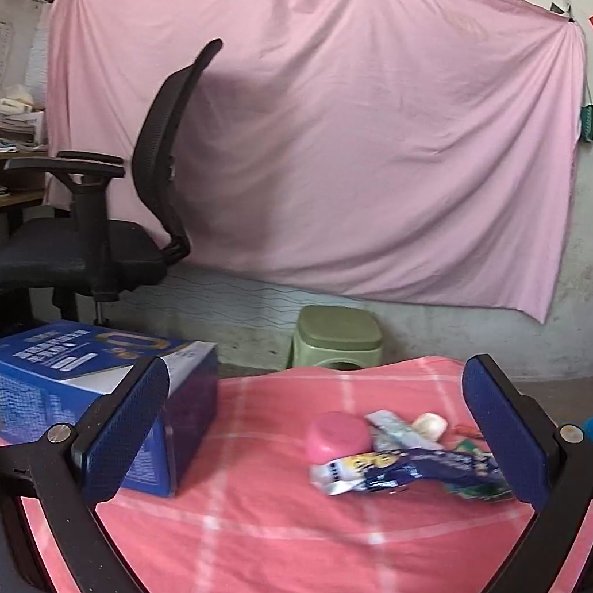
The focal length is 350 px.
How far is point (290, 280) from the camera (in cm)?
107.6
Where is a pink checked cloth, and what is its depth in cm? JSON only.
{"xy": [251, 519], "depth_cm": 17.5}
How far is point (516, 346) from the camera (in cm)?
118.0
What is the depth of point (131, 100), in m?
0.917
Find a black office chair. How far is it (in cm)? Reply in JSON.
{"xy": [108, 237], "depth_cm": 56.5}
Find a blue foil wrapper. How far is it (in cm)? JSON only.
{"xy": [401, 468], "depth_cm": 19.9}
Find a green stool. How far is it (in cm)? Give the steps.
Position in the image: (339, 335)
Endpoints: (292, 336), (382, 339)
Size in the image = √((382 − 292)² + (339 − 336)²) = 90 px
Actual size ≈ 24.1 cm
Depth = focal length × actual size ÷ size in the image = 350 × 24.1 ÷ 90 = 93.7 cm
